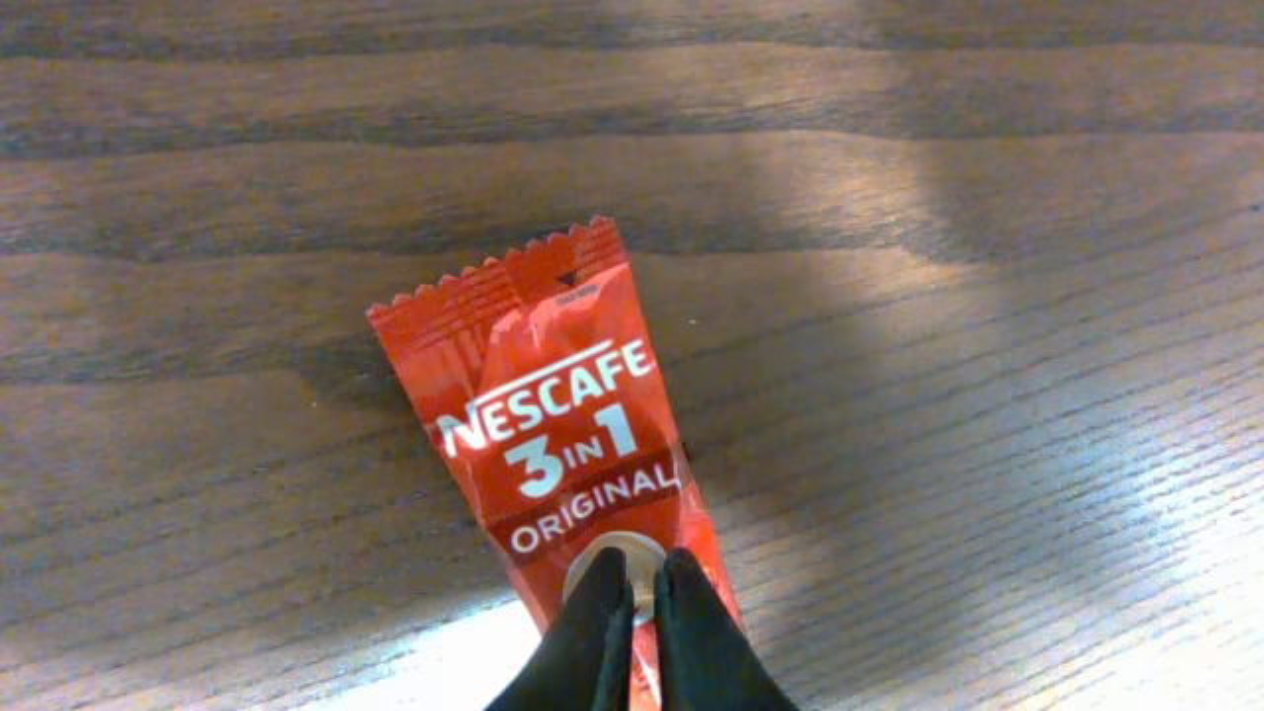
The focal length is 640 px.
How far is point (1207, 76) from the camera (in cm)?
11.7
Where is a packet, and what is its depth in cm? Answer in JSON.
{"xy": [516, 342], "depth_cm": 8.5}
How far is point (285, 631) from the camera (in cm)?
8.9
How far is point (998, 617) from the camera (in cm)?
12.8
